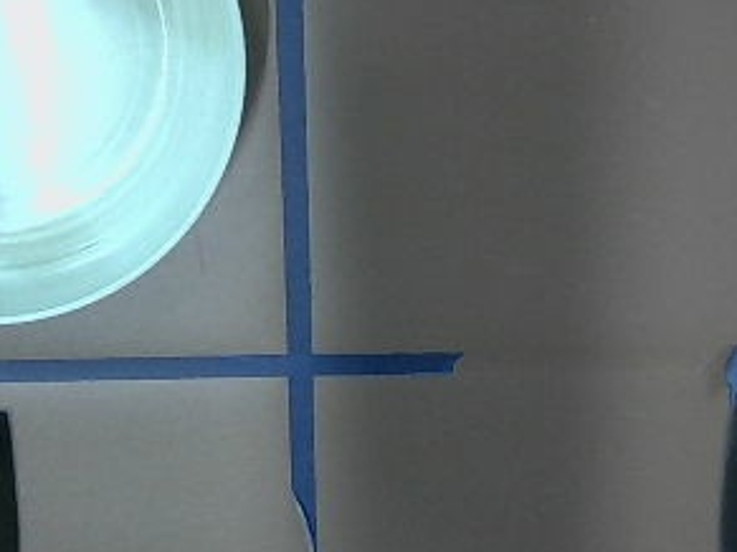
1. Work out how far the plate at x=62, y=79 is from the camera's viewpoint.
41.1 cm.
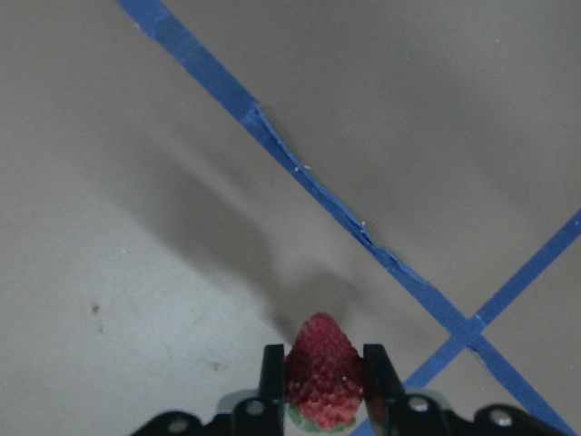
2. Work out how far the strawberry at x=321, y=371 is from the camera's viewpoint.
14.0 cm.
